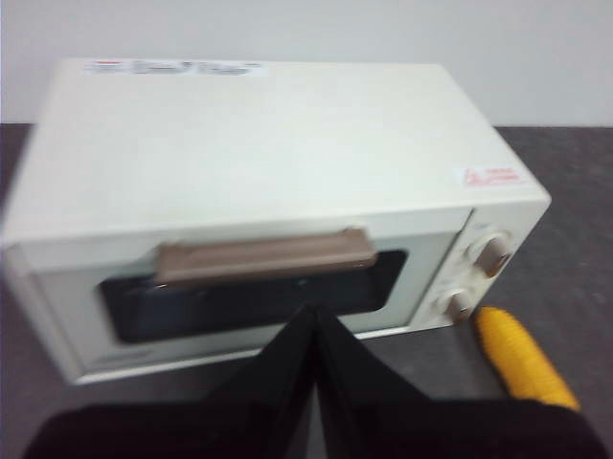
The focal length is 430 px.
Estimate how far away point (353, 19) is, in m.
0.605
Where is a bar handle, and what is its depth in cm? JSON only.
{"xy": [263, 256], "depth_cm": 26.4}
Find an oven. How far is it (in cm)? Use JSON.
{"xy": [267, 163], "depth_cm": 31.0}
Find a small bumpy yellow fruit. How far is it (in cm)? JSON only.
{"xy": [522, 356], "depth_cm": 42.7}
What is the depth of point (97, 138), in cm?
30.8
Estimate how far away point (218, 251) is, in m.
0.265
